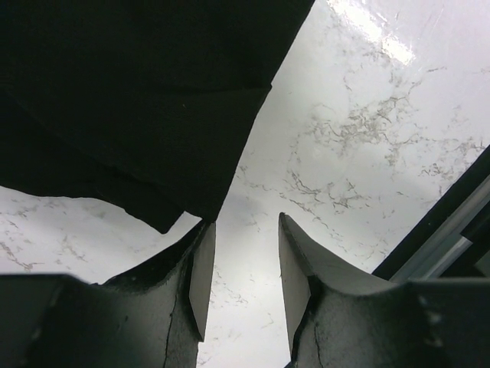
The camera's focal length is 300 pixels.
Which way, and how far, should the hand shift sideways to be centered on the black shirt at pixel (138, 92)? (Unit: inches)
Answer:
2.0 inches to the left.
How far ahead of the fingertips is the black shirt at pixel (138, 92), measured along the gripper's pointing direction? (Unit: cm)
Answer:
Around 4.0 centimetres.
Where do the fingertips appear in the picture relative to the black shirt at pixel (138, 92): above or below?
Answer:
Below.
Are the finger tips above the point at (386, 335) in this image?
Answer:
Yes.
